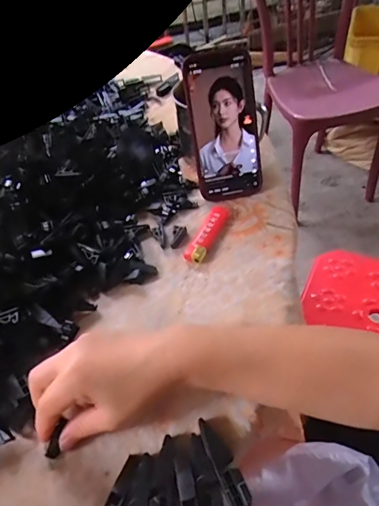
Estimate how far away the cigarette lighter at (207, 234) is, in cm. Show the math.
Edge pixels: (225, 206), (189, 262)
Real span across the view ≈ 7.3 cm
Span in pixels = √((225 − 189)² + (262 − 206)²) = 67 px
Focal length ≈ 400 px
Depth = focal length × real span ÷ span in pixels = 400 × 7.3 ÷ 67 = 43.6 cm
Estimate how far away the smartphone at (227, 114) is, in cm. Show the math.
Edge pixels: (214, 48), (236, 198)
Real span across the view ≈ 16.9 cm
Span in pixels = √((236 − 214)² + (198 − 48)²) = 152 px
Depth = focal length × real span ÷ span in pixels = 400 × 16.9 ÷ 152 = 44.5 cm
